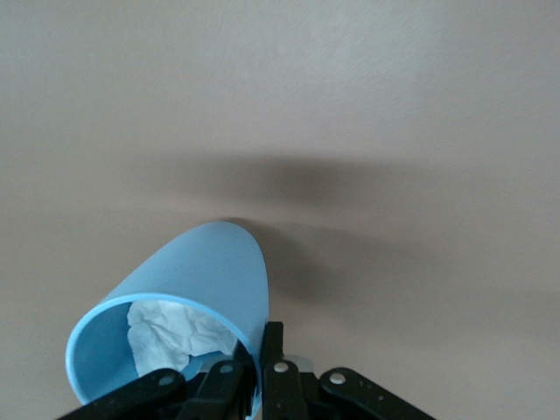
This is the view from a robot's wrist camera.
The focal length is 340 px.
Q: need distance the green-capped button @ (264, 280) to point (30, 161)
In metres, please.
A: not in this picture
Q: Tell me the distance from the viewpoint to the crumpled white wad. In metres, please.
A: 0.178 m
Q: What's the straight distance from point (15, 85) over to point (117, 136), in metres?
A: 0.076 m
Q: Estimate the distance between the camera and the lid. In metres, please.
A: not in view
